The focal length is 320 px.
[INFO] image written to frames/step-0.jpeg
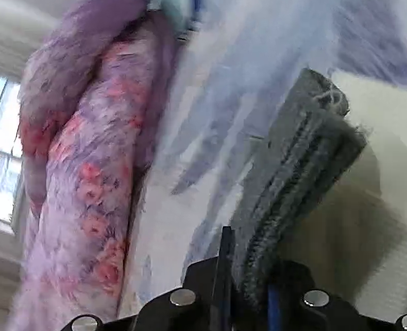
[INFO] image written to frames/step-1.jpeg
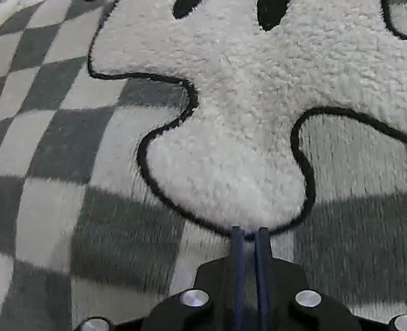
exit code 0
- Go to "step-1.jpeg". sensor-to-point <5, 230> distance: 0.153 m
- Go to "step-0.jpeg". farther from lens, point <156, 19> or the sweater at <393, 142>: point <156, 19>
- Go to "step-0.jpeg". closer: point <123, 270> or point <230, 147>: point <230, 147>
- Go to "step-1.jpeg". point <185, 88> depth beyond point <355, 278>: 0.056 m
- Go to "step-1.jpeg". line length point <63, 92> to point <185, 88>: 0.090 m
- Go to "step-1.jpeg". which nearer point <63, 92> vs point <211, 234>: point <211, 234>
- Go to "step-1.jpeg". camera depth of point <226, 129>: 0.136 m
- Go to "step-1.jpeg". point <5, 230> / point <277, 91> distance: 0.162 m
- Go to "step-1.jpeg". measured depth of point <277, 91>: 0.134 m
